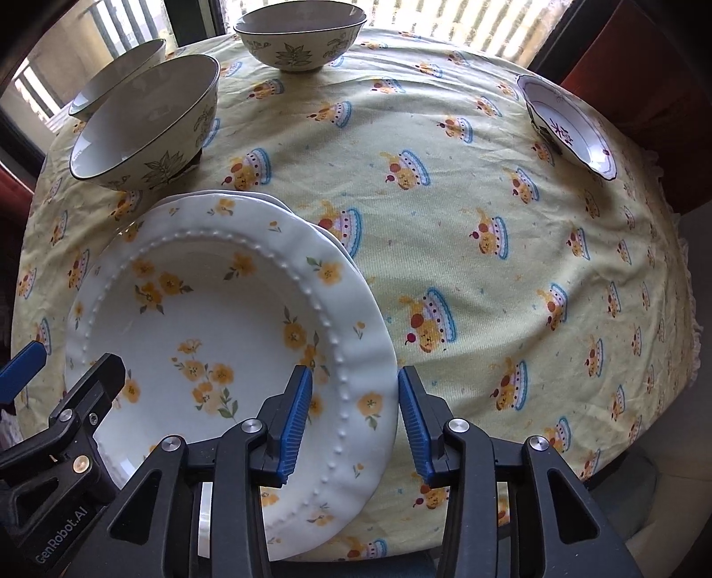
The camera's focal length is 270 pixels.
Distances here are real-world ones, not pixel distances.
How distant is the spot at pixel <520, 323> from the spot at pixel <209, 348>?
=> About 20.5 cm.
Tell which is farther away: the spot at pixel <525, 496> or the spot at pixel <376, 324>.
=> The spot at pixel <376, 324>, I'd say.
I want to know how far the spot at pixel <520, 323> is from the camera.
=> The spot at pixel <520, 323> sits about 17.4 cm away.
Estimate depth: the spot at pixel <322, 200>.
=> I'd say 17.4 cm.
